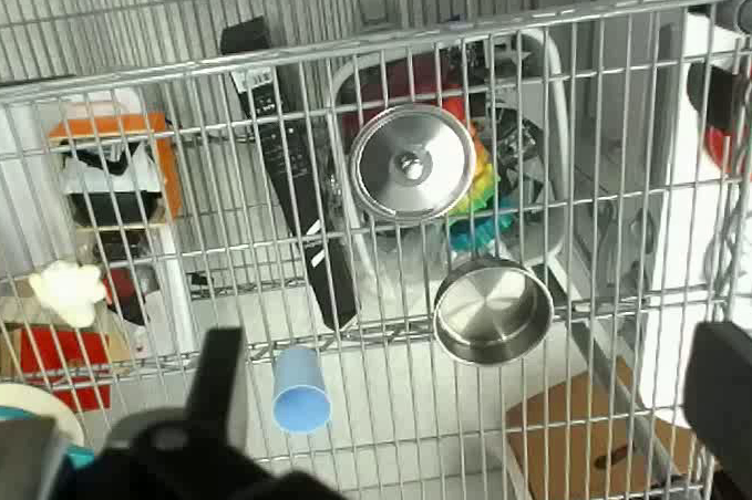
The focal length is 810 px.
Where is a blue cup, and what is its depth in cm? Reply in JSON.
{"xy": [301, 389], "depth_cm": 65.3}
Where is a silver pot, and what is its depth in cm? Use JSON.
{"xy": [494, 306], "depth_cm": 67.1}
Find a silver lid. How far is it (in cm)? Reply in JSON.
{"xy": [411, 160], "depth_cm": 61.5}
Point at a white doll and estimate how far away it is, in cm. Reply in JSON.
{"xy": [69, 293], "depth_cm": 62.0}
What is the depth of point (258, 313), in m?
1.407
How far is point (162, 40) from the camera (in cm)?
123.6
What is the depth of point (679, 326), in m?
0.953
